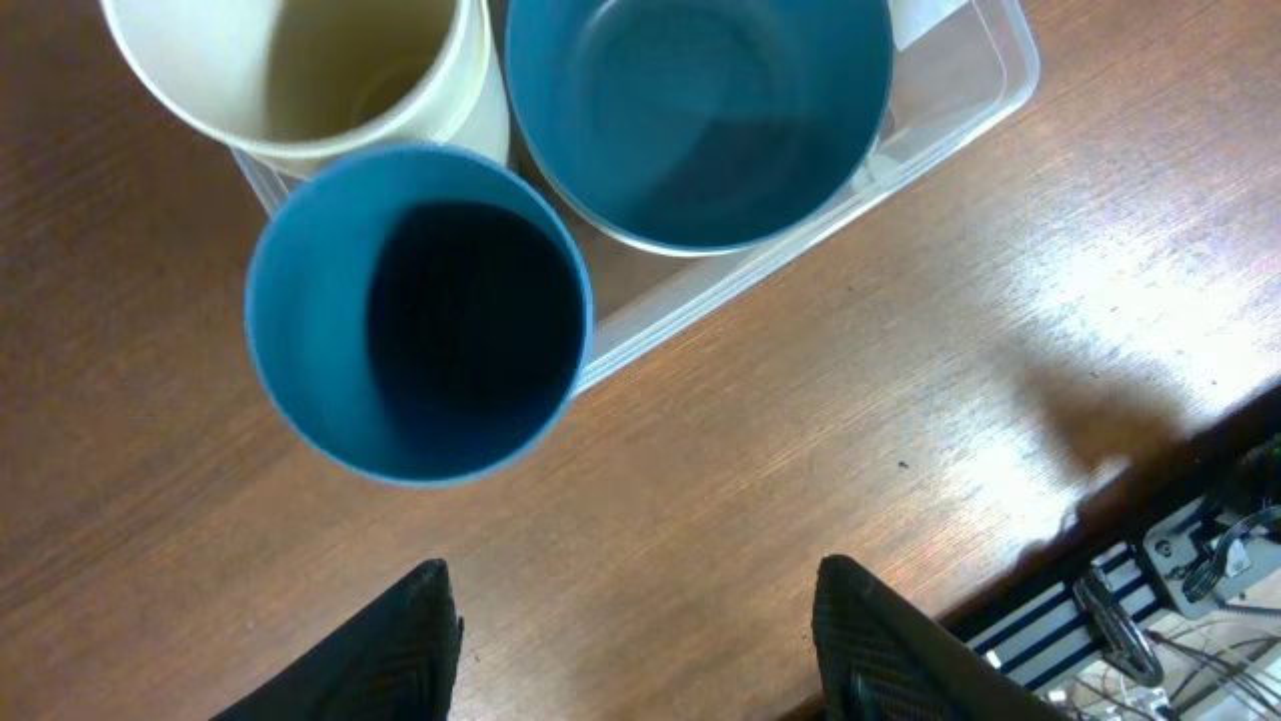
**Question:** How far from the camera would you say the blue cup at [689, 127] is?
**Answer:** 34.6 centimetres.

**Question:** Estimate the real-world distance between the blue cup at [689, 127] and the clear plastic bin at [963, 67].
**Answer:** 13.9 centimetres.

